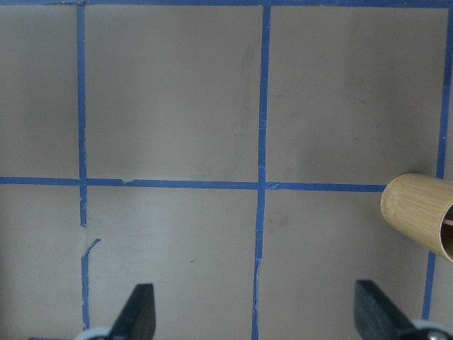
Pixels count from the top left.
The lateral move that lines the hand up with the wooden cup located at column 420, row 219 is 19 centimeters to the right.
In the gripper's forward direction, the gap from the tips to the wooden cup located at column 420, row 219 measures 18 centimeters.
